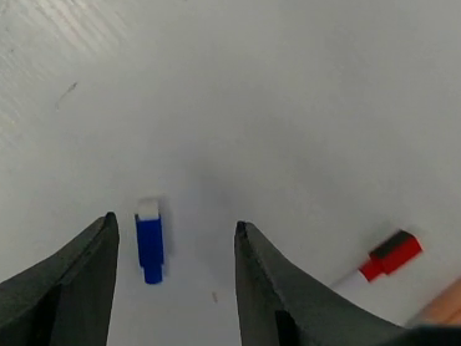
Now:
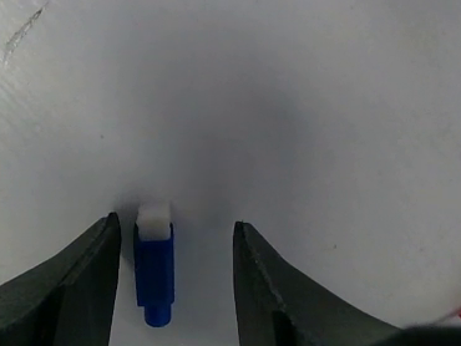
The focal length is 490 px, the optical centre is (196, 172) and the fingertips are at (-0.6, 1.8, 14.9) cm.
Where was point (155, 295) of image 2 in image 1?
[150, 259]
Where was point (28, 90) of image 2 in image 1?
[64, 130]
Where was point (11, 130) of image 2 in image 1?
[47, 156]
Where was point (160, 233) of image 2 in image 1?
[152, 215]
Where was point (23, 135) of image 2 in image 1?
[55, 158]
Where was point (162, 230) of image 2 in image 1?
[154, 212]
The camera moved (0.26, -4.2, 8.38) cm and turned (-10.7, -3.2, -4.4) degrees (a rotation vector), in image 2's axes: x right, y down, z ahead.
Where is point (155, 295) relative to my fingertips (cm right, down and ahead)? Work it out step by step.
Match in image 1: (150, 259)
Lens distortion: small
Corrected for the turn = (150, 259) rotated by (10.7, 3.2, 4.4) degrees = (175, 164)
Disparity in y = 164 - 295 = -131 px
Pixels from centre = 164 - 172 = -8 px
Depth = (focal length × move down - pixels from centre × move ahead) / disparity = (490 × (-4.2) - (-8) × 8.38) / (-131) = (-2058 - (-67.04)) / (-131) = -1990.96 / (-131) = 15.2 cm
Right of the camera = (x - centre x) × depth / focal length = (155 - 196) × 15.2 / 490 = -1.3 cm
Down from the camera = (y - centre y) × depth / focal length = (295 - 172) × 15.2 / 490 = 3.8 cm
Offset = (right, down, depth) - fingertips = (-1.3, 3.8, 15.2) - (-0.6, 1.8, 14.9) = (-0.7, 2.0, 0.3) cm
Would the fingertips close on that exact spot? maybe
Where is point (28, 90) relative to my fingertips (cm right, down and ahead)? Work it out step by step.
Match in image 1: (64, 130)
Lens distortion: small
Corrected for the turn = (64, 130) rotated by (10.7, 3.2, 4.4) degrees = (96, 27)
Disparity in x = 96 - 28 = 68 px
Pixels from centre = 96 - 196 = -100 px
Depth = (focal length × move right - pixels from centre × move ahead) / disparity = (490 × 0.26 - (-100) × 8.38) / 68 = (127.4 - (-838)) / 68 = 965.4 / 68 = 14.2 cm
Right of the camera = (x - centre x) × depth / focal length = (28 - 196) × 14.2 / 490 = -4.9 cm
Down from the camera = (y - centre y) × depth / focal length = (90 - 172) × 14.2 / 490 = -2.4 cm
Offset = (right, down, depth) - fingertips = (-4.9, -2.4, 14.2) - (-0.6, 1.8, 14.9) = (-4.3, -4.2, -0.7) cm
Would the fingertips close on that exact spot? no
